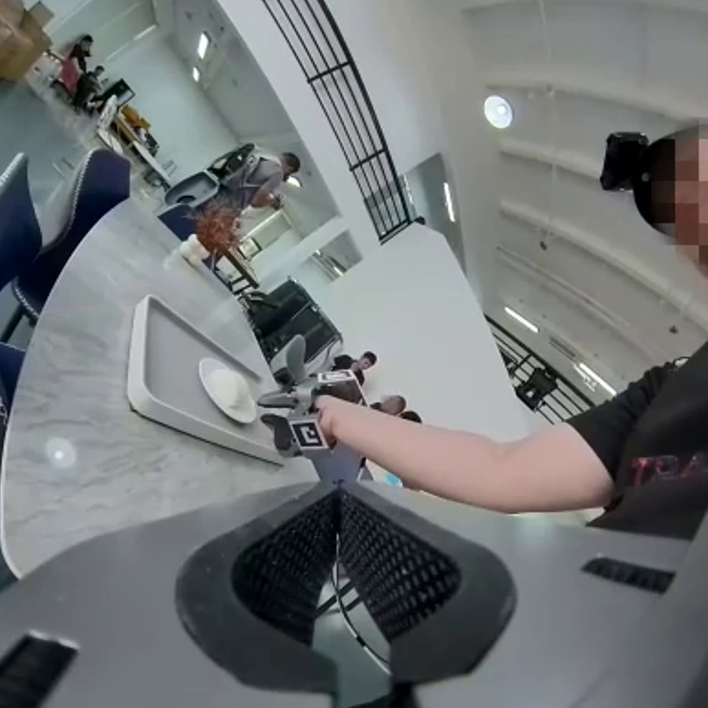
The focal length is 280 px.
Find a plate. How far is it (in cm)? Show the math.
Position in the image: (242, 414)
Endpoints: (199, 361), (255, 417)
Size in pixels = sqrt((255 - 199)^2 + (417 - 361)^2) = 79 px
Physical size: about 15.8 cm
Distance = focal length * physical size / size in pixels = 280 * 15.8 / 79 = 56.0 cm
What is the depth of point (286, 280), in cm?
439.7
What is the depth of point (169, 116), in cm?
445.7
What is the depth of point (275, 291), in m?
4.28
